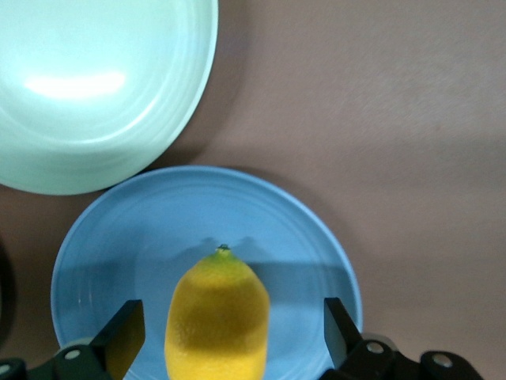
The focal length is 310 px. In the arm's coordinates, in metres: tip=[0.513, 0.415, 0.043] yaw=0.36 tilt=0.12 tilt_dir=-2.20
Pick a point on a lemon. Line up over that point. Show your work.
Lemon: at (218, 312)
Going straight down, the gripper lands at: (234, 302)
Error right in the picture ≈ -0.007 m
Error up in the picture ≈ -0.001 m
Picture right, in the arm's axes = (cos(yaw), sin(yaw)) = (cos(0.36), sin(0.36)) = (0.936, 0.352)
Picture up, in the arm's axes = (-sin(yaw), cos(yaw)) = (-0.352, 0.936)
Move = error right * picture right + error up * picture up = -0.007 * (0.936, 0.352) + (-0.001) * (-0.352, 0.936) = (-0.006, -0.003) m
New position = tip + move = (0.513, 0.415) + (-0.006, -0.003) = (0.507, 0.412) m
Length of the move = sqrt((-0.006)^2 + (-0.003)^2) = 0.007 m
Lined up before moving (within 0.02 m)? 0.007 < 0.02, so yes
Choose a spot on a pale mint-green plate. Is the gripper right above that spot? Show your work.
Pale mint-green plate: at (104, 78)
Going straight down, the gripper lands at: (234, 302)
Error right in the picture ≈ -0.083 m
Error up in the picture ≈ 0.123 m
Picture right, in the arm's axes = (cos(yaw), sin(yaw)) = (cos(0.36), sin(0.36)) = (0.936, 0.352)
Picture up, in the arm's axes = (-sin(yaw), cos(yaw)) = (-0.352, 0.936)
Move = error right * picture right + error up * picture up = -0.083 * (0.936, 0.352) + 0.123 * (-0.352, 0.936) = (-0.121, 0.086) m
New position = tip + move = (0.513, 0.415) + (-0.121, 0.086) = (0.392, 0.501) m
Length of the move = sqrt((-0.121)^2 + 0.086^2) = 0.148 m
Lined up (within 0.02 m)? 0.148 >= 0.02, so no
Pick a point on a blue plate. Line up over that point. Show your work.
Blue plate: at (146, 231)
Going straight down, the gripper lands at: (234, 302)
Error right in the picture ≈ -0.064 m
Error up in the picture ≈ 0.027 m
Picture right, in the arm's axes = (cos(yaw), sin(yaw)) = (cos(0.36), sin(0.36)) = (0.936, 0.352)
Picture up, in the arm's axes = (-sin(yaw), cos(yaw)) = (-0.352, 0.936)
Move = error right * picture right + error up * picture up = -0.064 * (0.936, 0.352) + 0.027 * (-0.352, 0.936) = (-0.069, 0.003) m
New position = tip + move = (0.513, 0.415) + (-0.069, 0.003) = (0.444, 0.418) m
Length of the move = sqrt((-0.069)^2 + 0.003^2) = 0.069 m
Lined up before moving (within 0.02 m)? 0.069 >= 0.02, so no
